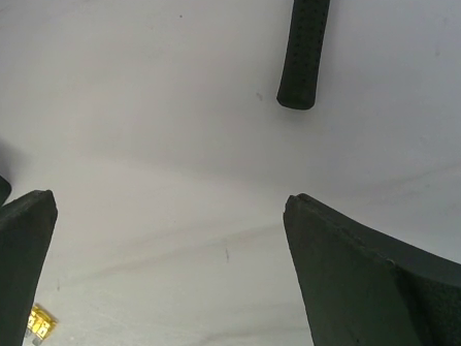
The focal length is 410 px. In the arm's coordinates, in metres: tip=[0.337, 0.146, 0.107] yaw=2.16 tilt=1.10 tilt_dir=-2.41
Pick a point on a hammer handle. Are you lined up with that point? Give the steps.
Hammer handle: at (308, 5)
Going straight down, the gripper lands at: (210, 214)
Offset right in the picture ~ 0.062 m
Offset up in the picture ~ 0.115 m
Picture right, in the arm's axes = (cos(yaw), sin(yaw)) = (cos(2.16), sin(2.16)) = (-0.556, 0.831)
Picture up, in the arm's axes = (-sin(yaw), cos(yaw)) = (-0.831, -0.556)
Move = offset right * picture right + offset up * picture up = 0.062 * (-0.556, 0.831) + 0.115 * (-0.831, -0.556) = (-0.130, -0.012) m
Goal = tip + move = (0.337, 0.146) + (-0.130, -0.012) = (0.207, 0.134) m
Length of the move = sqrt((-0.130)**2 + (-0.012)**2) = 0.131 m
Lined up (within 0.02 m)? 0.131 >= 0.02, so no
